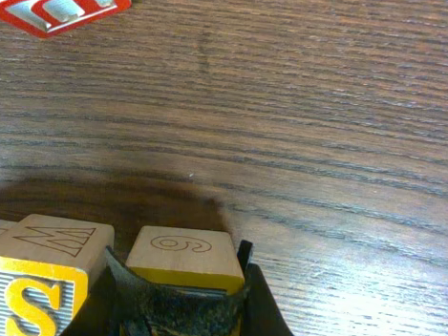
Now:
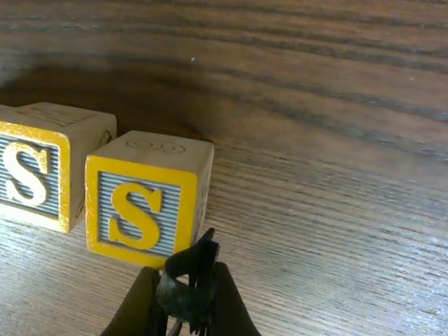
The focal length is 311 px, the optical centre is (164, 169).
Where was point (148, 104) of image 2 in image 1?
[147, 214]
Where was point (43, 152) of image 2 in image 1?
[55, 287]
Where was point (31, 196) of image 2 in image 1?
[35, 332]
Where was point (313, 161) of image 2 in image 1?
[303, 261]
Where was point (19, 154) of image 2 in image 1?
[25, 289]
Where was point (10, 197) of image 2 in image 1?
[9, 335]
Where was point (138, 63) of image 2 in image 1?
[136, 177]
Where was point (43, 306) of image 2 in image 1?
out of view
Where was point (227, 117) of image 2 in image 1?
[224, 225]
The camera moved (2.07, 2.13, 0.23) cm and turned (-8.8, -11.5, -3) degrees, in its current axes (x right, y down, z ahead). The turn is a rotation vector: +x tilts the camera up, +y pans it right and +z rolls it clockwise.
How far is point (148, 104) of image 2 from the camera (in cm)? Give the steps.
In image 1: (147, 214)
Lens distortion: small
With the camera's turn undone = (147, 214) rotated by (8.8, 11.5, 3) degrees = (209, 167)
Parallax in y = 167 − 104 = 63 px
Pixels from centre = 167 − 169 = -2 px
Depth = (focal length × move down − pixels from centre × move ahead) ÷ parallax = (311 × 2.13 − (-2) × 0.23) ÷ 63 = (662.43 − (-0.46)) ÷ 63 = 662.89 ÷ 63 = 10.5 cm
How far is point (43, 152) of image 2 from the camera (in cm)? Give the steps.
In image 1: (55, 287)
Lens distortion: small
With the camera's turn undone = (55, 287) rotated by (8.8, 11.5, 3) degrees = (120, 227)
Parallax in x = 120 − 43 = 77 px
Pixels from centre = 120 − 164 = -44 px
Depth = (focal length × move right − pixels from centre × move ahead) ÷ parallax = (311 × 2.07 − (-44) × 0.23) ÷ 77 = (643.77 − (-10.12)) ÷ 77 = 653.89 ÷ 77 = 8.5 cm
